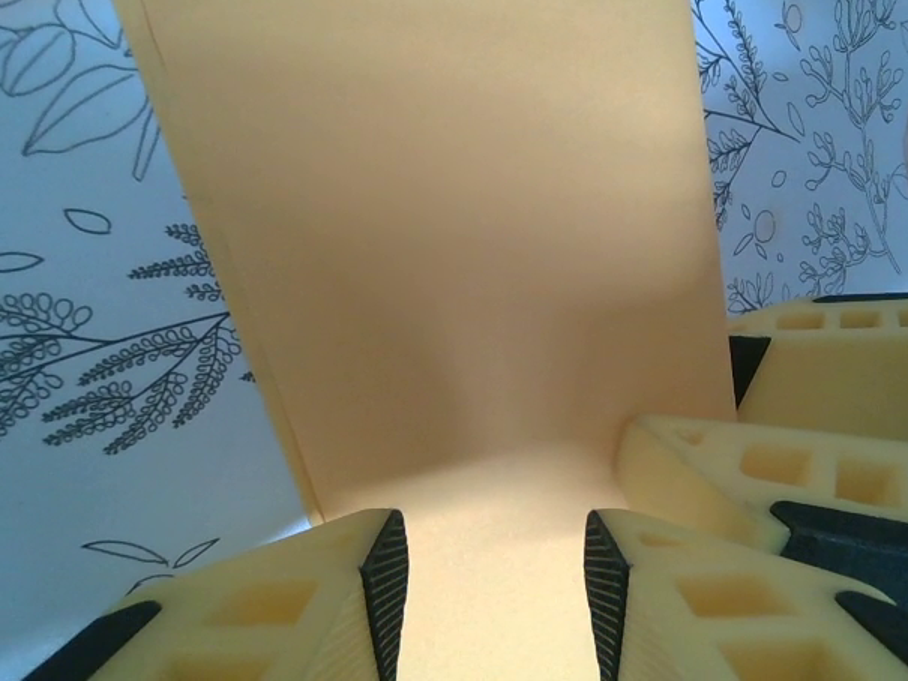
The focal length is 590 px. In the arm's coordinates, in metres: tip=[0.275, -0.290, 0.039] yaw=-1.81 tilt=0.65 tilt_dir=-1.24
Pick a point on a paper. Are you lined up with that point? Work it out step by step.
Paper: at (441, 162)
Spot straight below the gripper: (443, 497)
Error right in the image: about -0.001 m
Error up in the image: about 0.059 m
Image right, in the arm's axes = (cos(yaw), sin(yaw)) = (cos(-1.81), sin(-1.81)) = (-0.237, -0.972)
Image up, in the arm's axes = (-sin(yaw), cos(yaw)) = (0.972, -0.237)
Move = error right * image right + error up * image up = -0.001 * (-0.237, -0.972) + 0.059 * (0.972, -0.237) = (0.058, -0.013) m
New position = tip + move = (0.275, -0.290) + (0.058, -0.013) = (0.333, -0.303) m
Distance to move = sqrt(0.058^2 + (-0.013)^2) = 0.059 m
Lined up (within 0.02 m)? 0.059 >= 0.02, so no
